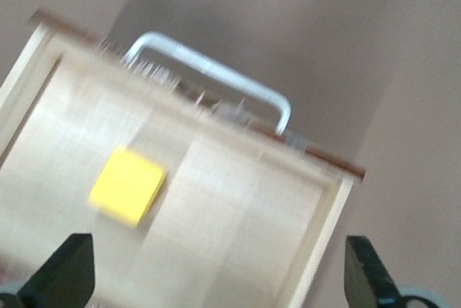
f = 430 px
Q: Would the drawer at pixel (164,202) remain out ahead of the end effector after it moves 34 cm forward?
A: no
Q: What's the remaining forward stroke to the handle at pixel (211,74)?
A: 39.3 cm
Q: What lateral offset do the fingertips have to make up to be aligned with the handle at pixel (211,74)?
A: left 3.5 cm
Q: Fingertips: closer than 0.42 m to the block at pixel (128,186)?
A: yes
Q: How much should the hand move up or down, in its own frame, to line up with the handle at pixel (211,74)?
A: up 5.6 cm
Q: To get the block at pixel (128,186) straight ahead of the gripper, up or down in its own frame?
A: down
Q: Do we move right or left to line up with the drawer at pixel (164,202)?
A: left
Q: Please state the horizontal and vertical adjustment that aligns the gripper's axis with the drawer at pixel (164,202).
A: left 6.6 cm, down 5.7 cm
